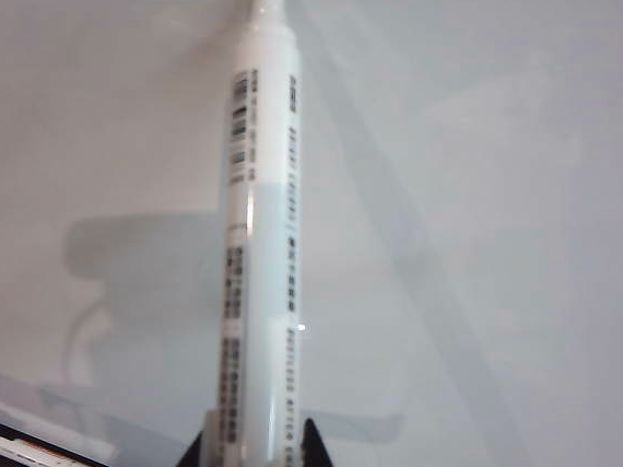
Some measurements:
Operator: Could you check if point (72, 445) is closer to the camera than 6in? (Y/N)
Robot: N.
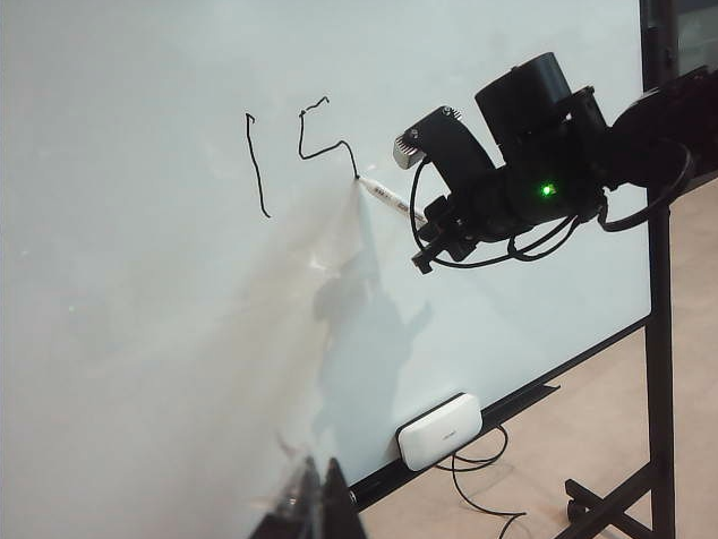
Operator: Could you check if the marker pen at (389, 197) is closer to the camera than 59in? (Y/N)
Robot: Y.
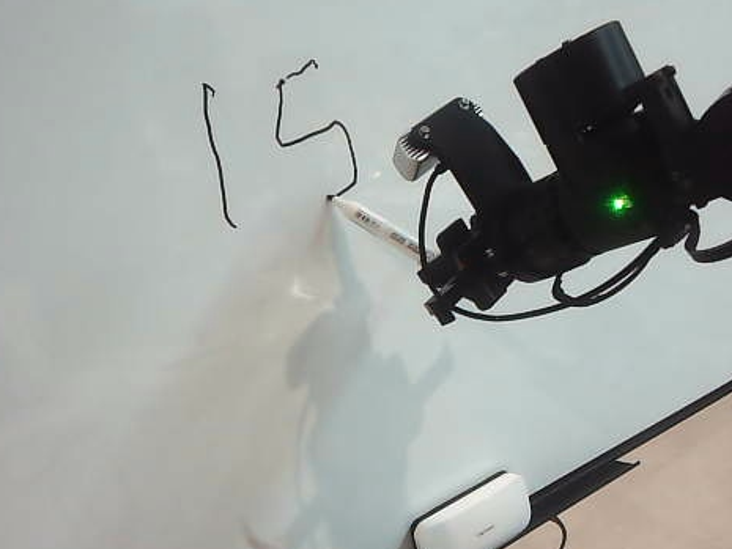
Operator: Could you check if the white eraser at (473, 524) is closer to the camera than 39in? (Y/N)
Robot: Y.
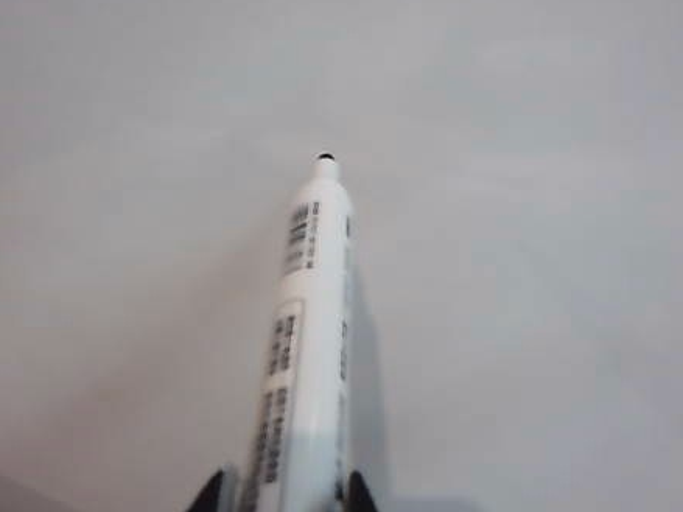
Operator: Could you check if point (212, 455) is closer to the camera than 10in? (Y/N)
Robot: N.
